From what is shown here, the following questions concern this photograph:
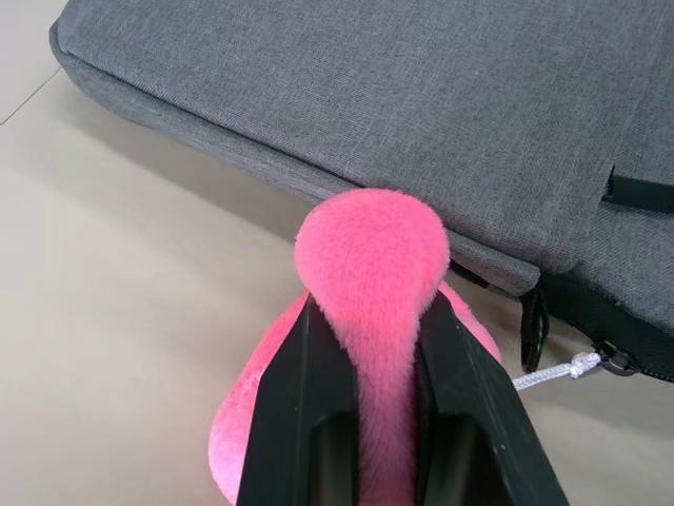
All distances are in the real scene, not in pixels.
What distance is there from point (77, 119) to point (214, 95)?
99mm

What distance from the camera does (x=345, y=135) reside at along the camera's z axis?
0.135m

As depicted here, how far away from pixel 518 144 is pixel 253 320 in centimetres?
10.9

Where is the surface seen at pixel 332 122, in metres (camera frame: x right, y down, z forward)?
(-0.002, -0.042, 0.137)

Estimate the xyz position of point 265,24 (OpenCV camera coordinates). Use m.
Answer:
(-0.026, -0.084, 0.152)

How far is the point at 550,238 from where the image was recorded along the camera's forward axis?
0.116 m

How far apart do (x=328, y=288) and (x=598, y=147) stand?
10.2cm

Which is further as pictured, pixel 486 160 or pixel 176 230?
pixel 176 230

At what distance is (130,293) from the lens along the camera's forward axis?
16.6cm

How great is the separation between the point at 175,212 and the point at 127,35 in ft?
0.231

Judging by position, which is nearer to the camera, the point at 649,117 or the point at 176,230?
the point at 649,117

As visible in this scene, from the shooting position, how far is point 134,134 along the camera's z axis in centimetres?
19.4

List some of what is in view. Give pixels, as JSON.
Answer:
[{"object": "thin white cord", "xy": [548, 371]}]

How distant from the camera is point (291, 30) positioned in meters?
0.150

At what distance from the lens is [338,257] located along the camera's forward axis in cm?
7.3

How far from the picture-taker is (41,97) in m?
0.209

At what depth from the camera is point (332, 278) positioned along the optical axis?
7.2 centimetres
